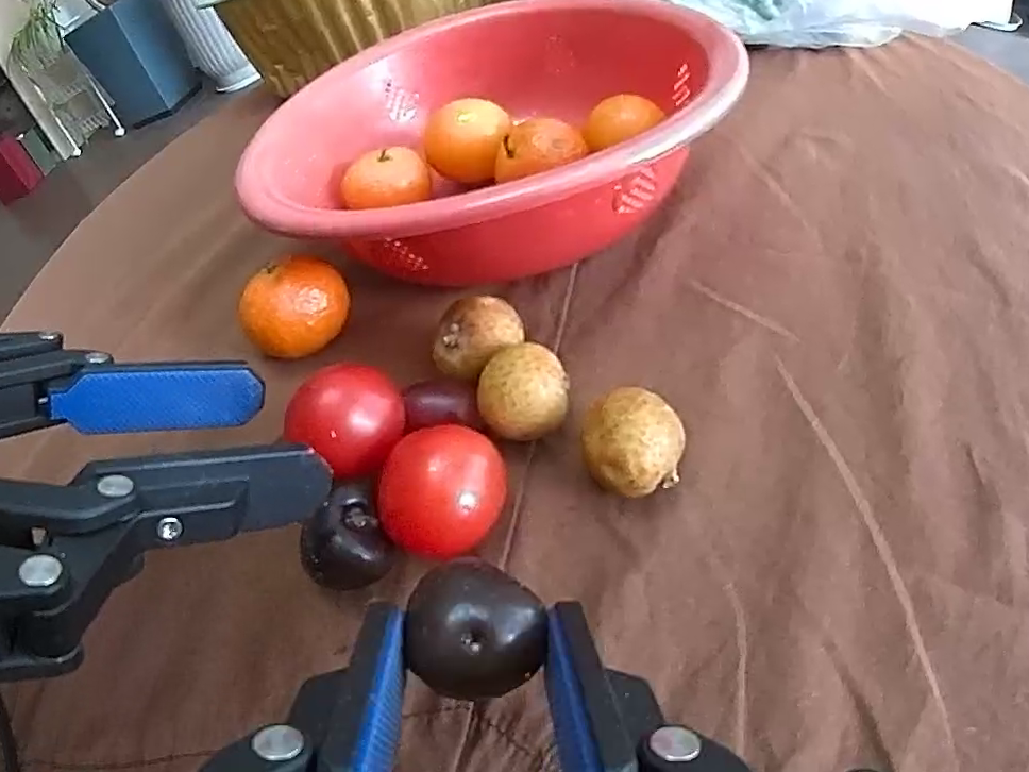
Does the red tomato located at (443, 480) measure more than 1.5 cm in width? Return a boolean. True
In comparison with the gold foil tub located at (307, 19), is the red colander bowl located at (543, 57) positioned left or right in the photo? Right.
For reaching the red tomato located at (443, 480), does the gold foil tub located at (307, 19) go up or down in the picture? Down.
